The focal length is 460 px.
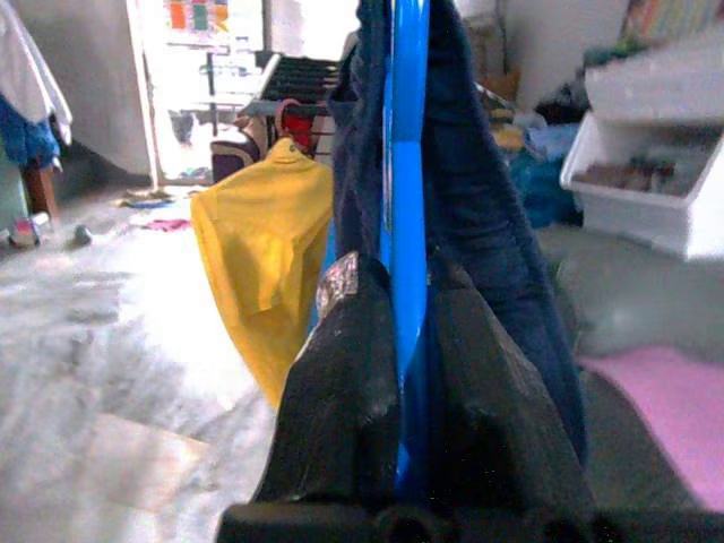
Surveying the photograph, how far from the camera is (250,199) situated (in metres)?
0.765

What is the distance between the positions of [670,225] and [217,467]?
1129 millimetres

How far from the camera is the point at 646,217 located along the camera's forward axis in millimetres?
969

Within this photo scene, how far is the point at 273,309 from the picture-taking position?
0.835 m

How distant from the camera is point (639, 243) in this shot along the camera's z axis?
998 mm

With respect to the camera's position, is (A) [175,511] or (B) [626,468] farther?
(A) [175,511]

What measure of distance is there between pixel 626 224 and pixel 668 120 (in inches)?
9.15

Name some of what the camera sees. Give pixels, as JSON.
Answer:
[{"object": "blue hanger", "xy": [405, 170]}]

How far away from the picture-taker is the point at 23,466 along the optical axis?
41.18 inches

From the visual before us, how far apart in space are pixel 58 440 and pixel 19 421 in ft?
0.469

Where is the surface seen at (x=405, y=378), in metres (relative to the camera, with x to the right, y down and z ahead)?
(0.007, 0.017, 0.071)

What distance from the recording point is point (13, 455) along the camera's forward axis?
1073 millimetres

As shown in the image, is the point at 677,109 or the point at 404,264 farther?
the point at 677,109

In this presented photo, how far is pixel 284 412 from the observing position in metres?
0.067

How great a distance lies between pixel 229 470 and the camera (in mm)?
1063

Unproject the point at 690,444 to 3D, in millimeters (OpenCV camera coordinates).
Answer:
(458, 247, 633)

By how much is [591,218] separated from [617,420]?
1.888 ft

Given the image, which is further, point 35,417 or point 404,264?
point 35,417
